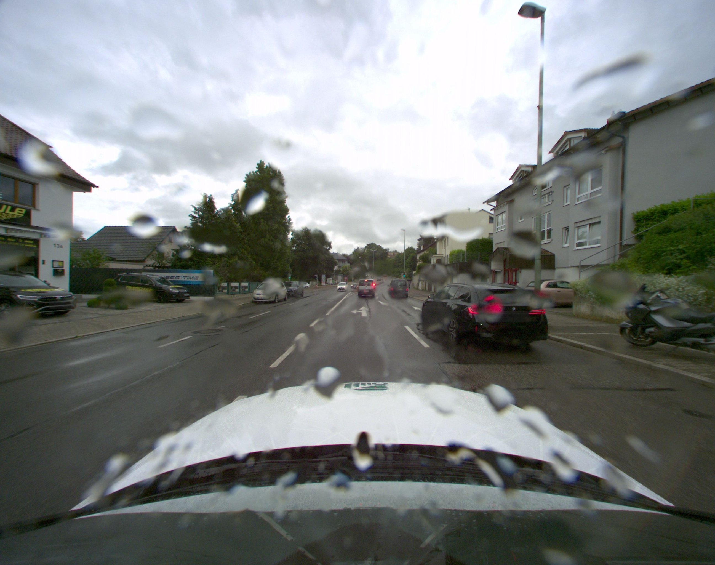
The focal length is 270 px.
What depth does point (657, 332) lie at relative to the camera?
204 inches

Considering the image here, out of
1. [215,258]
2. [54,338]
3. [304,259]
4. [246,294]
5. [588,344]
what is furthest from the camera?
[304,259]

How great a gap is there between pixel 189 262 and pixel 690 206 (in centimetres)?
2815

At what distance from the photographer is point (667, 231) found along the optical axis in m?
9.76

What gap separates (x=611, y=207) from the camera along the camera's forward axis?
14.4m

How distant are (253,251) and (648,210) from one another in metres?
29.7

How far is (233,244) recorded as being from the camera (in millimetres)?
22449

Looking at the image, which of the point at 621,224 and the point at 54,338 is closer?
the point at 54,338

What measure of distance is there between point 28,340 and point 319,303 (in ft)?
43.8

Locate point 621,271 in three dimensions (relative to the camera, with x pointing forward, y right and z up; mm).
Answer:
(9243, 8945, 325)

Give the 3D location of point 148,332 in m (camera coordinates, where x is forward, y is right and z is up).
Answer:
(8.34, -6.66, -1.58)

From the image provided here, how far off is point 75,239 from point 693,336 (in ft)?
79.5

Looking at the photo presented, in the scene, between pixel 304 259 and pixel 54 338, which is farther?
pixel 304 259

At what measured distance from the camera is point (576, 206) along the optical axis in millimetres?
16658

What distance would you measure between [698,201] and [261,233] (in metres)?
32.0

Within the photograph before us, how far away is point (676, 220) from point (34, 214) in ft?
90.0

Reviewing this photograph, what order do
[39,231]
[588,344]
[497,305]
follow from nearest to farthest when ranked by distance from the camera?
[497,305] < [588,344] < [39,231]

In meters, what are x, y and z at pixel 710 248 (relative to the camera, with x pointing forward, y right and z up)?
(7.82, 10.17, 0.92)

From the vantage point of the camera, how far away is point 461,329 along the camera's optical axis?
5551 mm

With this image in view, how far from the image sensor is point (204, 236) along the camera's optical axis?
20949mm

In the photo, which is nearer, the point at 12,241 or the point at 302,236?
the point at 12,241

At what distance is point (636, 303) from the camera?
5.52 m

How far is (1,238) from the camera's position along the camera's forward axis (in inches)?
471
